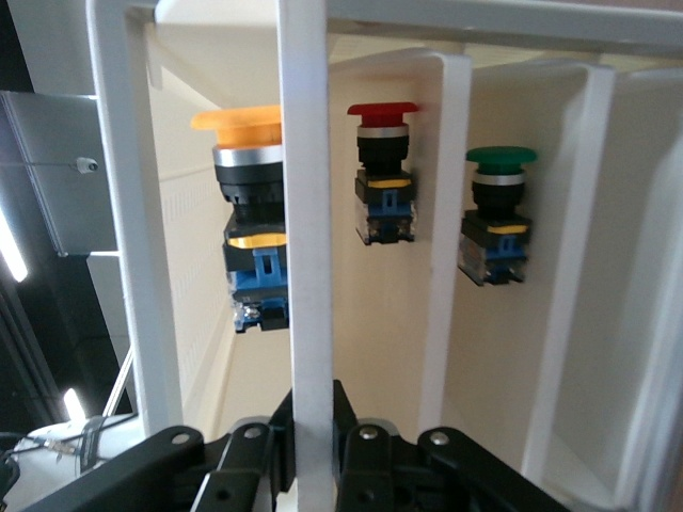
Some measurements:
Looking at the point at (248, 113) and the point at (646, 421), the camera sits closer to the point at (248, 113).
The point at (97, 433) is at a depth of 23.8 in.
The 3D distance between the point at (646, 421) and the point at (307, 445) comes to 8.6 in.
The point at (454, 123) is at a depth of 6.8 in.
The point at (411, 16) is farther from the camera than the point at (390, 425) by 1.0 in.
